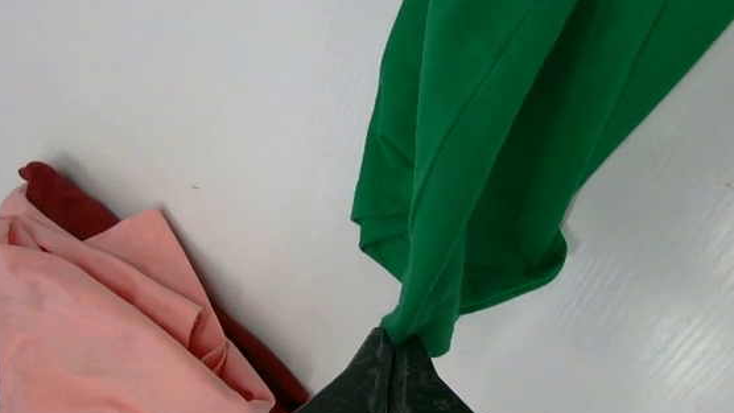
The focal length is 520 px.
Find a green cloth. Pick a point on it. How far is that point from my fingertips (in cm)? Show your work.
Where the fingertips would meet: at (400, 336), depth ≈ 14.9 cm
Green cloth: at (524, 62), depth ≈ 21.7 cm
Forward = object depth - fingertip depth = 21.7 - 14.9 = 6.8 cm
Right of the fingertips ≈ 5.0 cm
Down from the fingertips ≈ -10.8 cm
Distance = √(forward² + right² + down²) = √(6.8² + 5.0² + (-10.8)²) = 13.7 cm
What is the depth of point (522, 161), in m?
0.24
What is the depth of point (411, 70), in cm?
25.0
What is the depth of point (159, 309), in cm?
31.6
